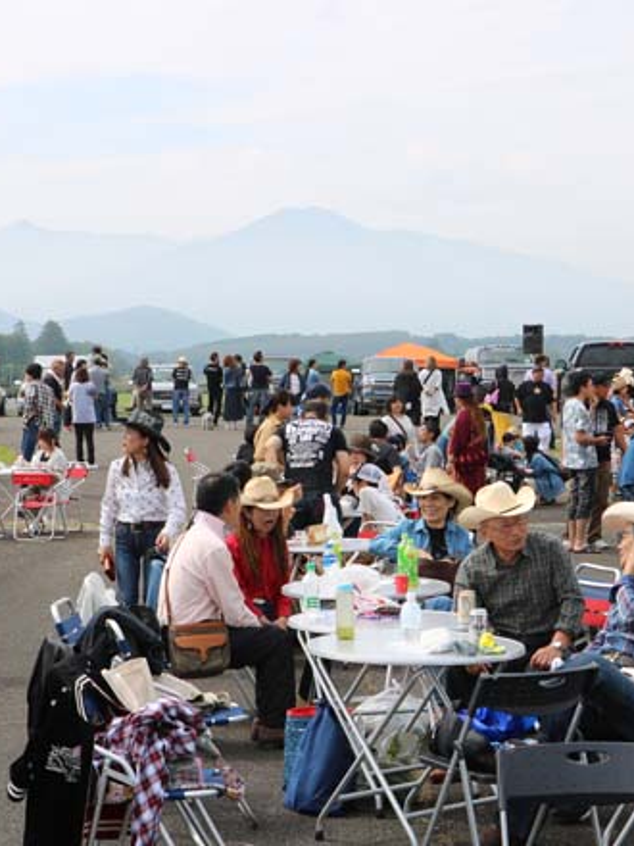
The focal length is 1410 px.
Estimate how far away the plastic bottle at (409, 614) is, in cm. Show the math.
Opposite edges: (410, 589), (410, 639)
Physical span ≈ 23.5 cm
Apparent span = 639 − 589 = 50 px
Distance from the camera = focal length × physical span ÷ apparent span = 1410 × 23.5 ÷ 50 = 662.7 cm
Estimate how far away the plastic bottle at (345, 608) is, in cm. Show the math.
Opposite edges: (346, 583), (345, 641)
Physical span ≈ 26.9 cm
Apparent span = √((346 − 345)² + (641 − 583)²) = 58 px
Distance from the camera = focal length × physical span ÷ apparent span = 1410 × 26.9 ÷ 58 = 653.9 cm
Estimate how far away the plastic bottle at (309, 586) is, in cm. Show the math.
Opposite edges: (307, 560), (311, 611)
Physical span ≈ 27.8 cm
Apparent span = √((311 − 307)² + (611 − 560)²) = 51 px
Distance from the camera = focal length × physical span ÷ apparent span = 1410 × 27.8 ÷ 51 = 768.6 cm
